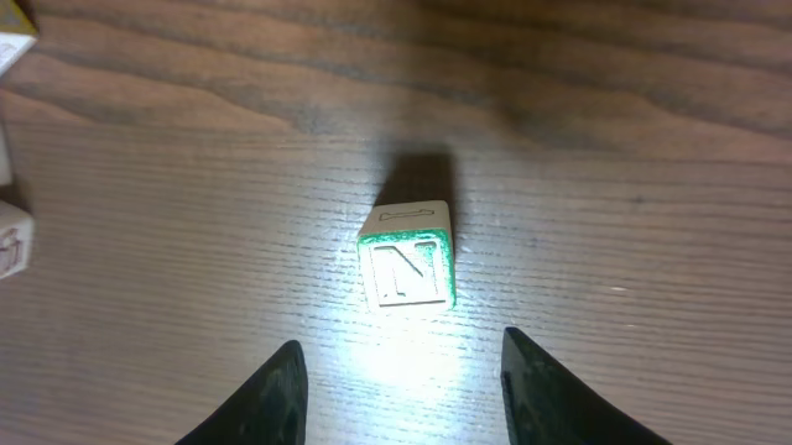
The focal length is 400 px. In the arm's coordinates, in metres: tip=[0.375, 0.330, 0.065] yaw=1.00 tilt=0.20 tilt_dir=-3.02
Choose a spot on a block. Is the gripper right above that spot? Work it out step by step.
Block: at (405, 245)
Going straight down, the gripper lands at: (407, 294)
Offset right in the picture ~ -0.001 m
Offset up in the picture ~ 0.017 m
Picture right, in the arm's axes = (cos(yaw), sin(yaw)) = (cos(1.00), sin(1.00)) = (0.540, 0.841)
Picture up, in the arm's axes = (-sin(yaw), cos(yaw)) = (-0.841, 0.540)
Move = offset right * picture right + offset up * picture up = -0.001 * (0.540, 0.841) + 0.017 * (-0.841, 0.540) = (-0.015, 0.008) m
New position = tip + move = (0.375, 0.330) + (-0.015, 0.008) = (0.360, 0.338) m
Length of the move = sqrt((-0.015)**2 + 0.008**2) = 0.017 m
Lined up (within 0.02 m)? 0.017 < 0.02, so yes
